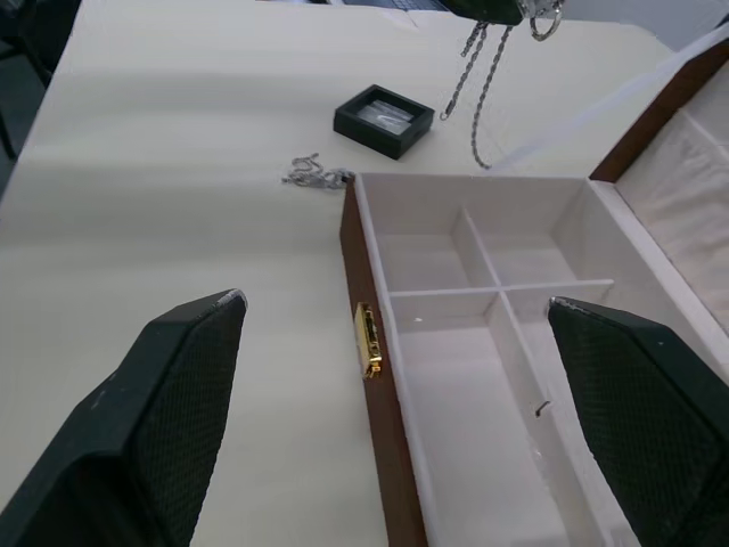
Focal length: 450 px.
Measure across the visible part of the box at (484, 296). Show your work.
Actual size ≈ 19.8 cm
Edges: (350, 298), (711, 294)
Apparent size = √((711 - 350)² + (298 - 294)²) = 361 px
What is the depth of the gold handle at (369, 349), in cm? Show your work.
Actual size ≈ 3.7 cm
Edges: (361, 302), (374, 377)
Apparent size = √((374 - 361)² + (377 - 302)²) = 76 px
Distance = focal length · actual size / apparent size = 450 · 3.7 / 76 = 21.9 cm
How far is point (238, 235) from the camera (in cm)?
30.1
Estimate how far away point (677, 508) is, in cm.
6.4
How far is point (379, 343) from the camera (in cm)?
20.7
